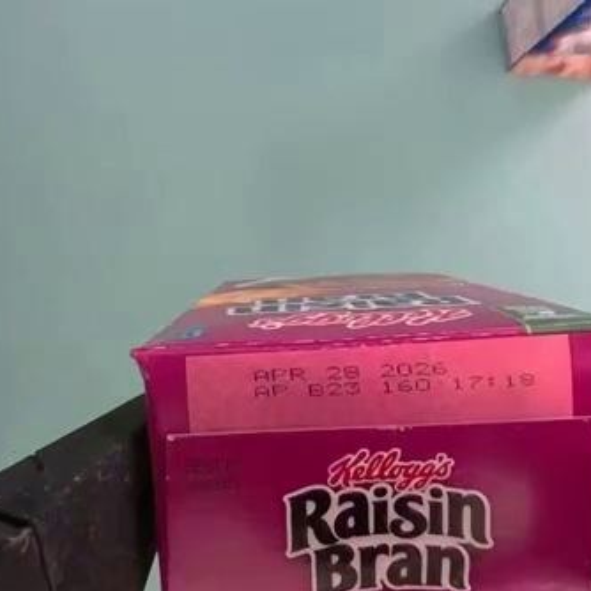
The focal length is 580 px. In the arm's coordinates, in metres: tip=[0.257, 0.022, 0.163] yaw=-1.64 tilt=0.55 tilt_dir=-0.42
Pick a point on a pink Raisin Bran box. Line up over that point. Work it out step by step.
Pink Raisin Bran box: at (376, 400)
Going straight down, the gripper lands at: (382, 418)
Error right in the image ≈ -0.007 m
Error up in the image ≈ 0.004 m
Image right, in the arm's axes = (cos(yaw), sin(yaw)) = (cos(-1.64), sin(-1.64)) = (-0.069, -0.998)
Image up, in the arm's axes = (-sin(yaw), cos(yaw)) = (0.998, -0.069)
Move = error right * image right + error up * image up = -0.007 * (-0.069, -0.998) + 0.004 * (0.998, -0.069) = (0.004, 0.007) m
New position = tip + move = (0.257, 0.022) + (0.004, 0.007) = (0.261, 0.029) m
Length of the move = sqrt(0.004^2 + 0.007^2) = 0.008 m
Already lined up (within 0.02 m)? 0.008 < 0.02, so yes
